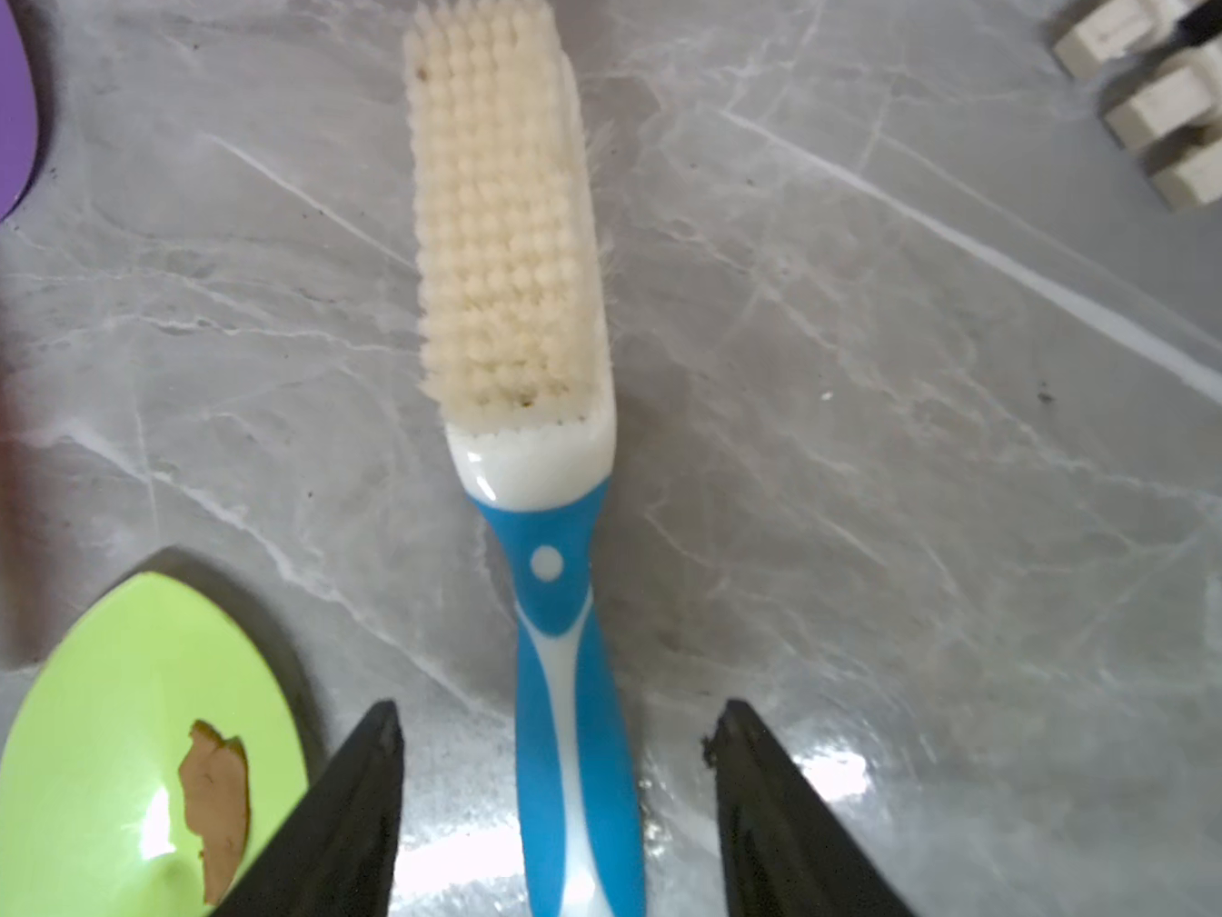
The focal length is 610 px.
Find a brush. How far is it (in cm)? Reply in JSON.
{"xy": [517, 357], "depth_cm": 11.1}
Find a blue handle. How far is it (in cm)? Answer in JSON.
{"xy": [571, 743], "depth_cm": 12.1}
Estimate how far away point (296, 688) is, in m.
0.14
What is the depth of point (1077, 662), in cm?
12.1
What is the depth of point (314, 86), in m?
0.15
